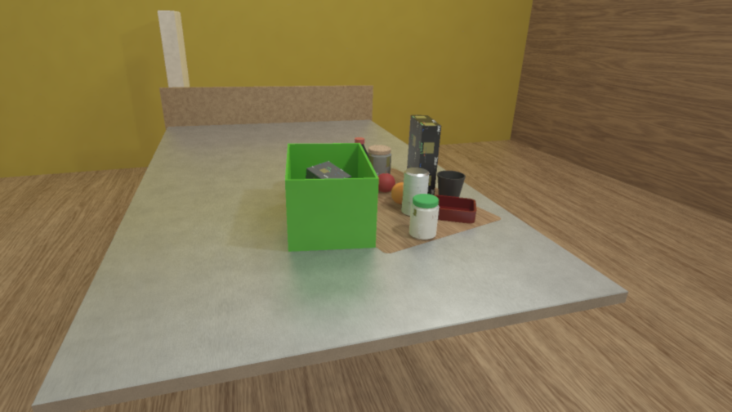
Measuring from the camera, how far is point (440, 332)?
0.743 meters

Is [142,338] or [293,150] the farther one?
[293,150]

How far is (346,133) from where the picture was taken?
2.021 m

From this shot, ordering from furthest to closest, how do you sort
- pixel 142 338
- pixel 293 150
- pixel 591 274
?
pixel 293 150
pixel 591 274
pixel 142 338

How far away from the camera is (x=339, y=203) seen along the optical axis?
0.934m

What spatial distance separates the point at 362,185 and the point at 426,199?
18.0 centimetres

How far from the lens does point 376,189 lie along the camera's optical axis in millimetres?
934

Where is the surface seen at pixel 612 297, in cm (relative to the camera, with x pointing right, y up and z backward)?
(49.1, -18.3, -85.0)

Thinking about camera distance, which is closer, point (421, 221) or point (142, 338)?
point (142, 338)

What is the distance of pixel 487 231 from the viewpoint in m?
1.089

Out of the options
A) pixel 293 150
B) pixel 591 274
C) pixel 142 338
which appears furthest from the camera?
pixel 293 150

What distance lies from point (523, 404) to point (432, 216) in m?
0.785

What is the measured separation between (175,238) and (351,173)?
49.3 centimetres

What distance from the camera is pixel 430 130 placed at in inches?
47.36

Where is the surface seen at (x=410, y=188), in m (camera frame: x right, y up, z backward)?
(0.117, 0.046, -1.125)

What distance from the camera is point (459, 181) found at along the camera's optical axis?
4.016 feet

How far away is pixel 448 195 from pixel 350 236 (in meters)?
0.403

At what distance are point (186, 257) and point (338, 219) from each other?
13.34 inches

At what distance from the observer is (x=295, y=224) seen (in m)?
0.938

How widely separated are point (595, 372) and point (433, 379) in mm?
579

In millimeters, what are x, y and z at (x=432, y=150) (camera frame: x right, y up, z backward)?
(191, 161, -1227)

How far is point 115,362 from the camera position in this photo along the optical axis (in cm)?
63.9

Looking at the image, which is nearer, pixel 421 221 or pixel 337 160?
pixel 421 221
